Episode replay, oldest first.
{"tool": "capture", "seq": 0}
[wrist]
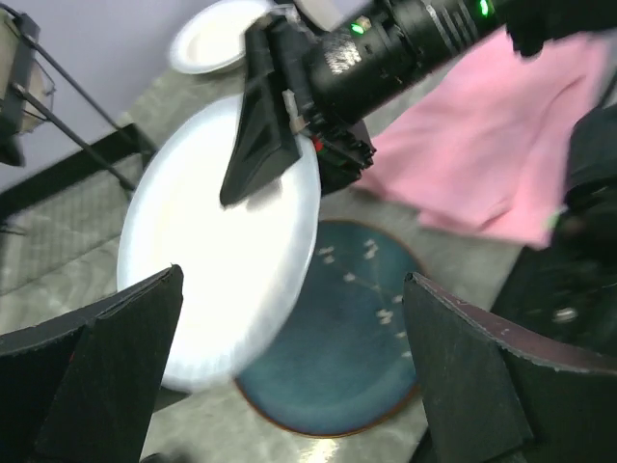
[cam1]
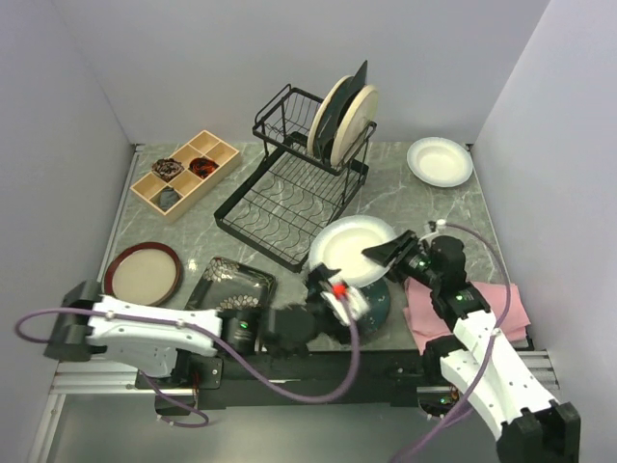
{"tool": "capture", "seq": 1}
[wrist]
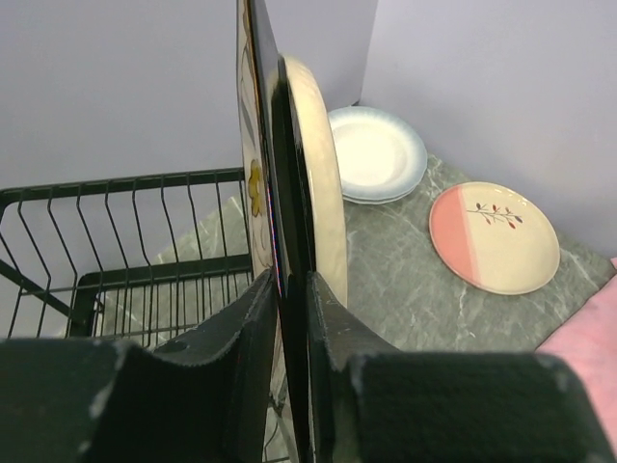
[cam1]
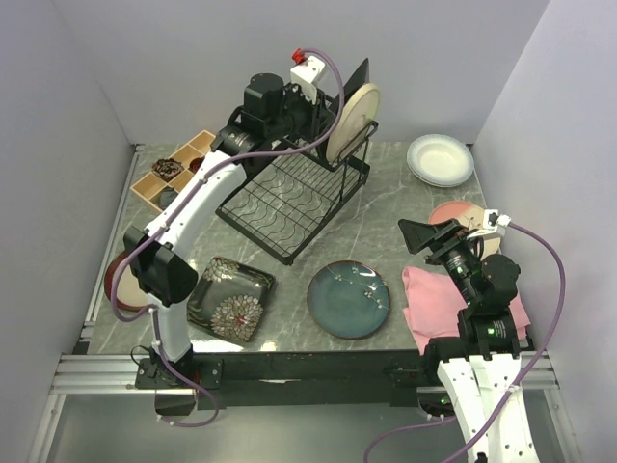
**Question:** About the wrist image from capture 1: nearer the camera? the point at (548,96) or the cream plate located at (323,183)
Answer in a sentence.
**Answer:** Between the cream plate located at (323,183) and the point at (548,96), the nearer to the camera turns out to be the cream plate located at (323,183).

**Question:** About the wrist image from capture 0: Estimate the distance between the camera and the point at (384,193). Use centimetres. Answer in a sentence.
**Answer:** From the look of it, the point at (384,193) is 43.8 cm from the camera.

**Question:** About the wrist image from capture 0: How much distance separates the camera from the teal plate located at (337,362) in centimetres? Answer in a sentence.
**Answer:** Seen from the camera, the teal plate located at (337,362) lies at a depth of 36.5 cm.

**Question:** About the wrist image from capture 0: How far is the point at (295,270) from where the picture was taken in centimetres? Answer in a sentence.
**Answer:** The distance from the camera to the point at (295,270) is 21.0 cm.

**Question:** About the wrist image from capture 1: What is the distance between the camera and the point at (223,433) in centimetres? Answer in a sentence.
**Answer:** The camera is separated from the point at (223,433) by 6.3 cm.

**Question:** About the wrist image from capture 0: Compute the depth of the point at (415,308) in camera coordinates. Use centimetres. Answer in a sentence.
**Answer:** The z-distance from the camera to the point at (415,308) is 13.1 cm.

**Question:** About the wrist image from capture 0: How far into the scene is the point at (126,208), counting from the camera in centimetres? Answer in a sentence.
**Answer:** The point at (126,208) sits 57.5 cm from the camera.

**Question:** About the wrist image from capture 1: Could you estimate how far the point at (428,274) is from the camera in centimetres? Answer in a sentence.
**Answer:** The z-distance from the camera to the point at (428,274) is 57.6 cm.

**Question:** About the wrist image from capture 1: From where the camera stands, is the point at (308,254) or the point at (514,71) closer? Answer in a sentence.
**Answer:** Out of the point at (308,254) and the point at (514,71), closest to the camera is the point at (308,254).

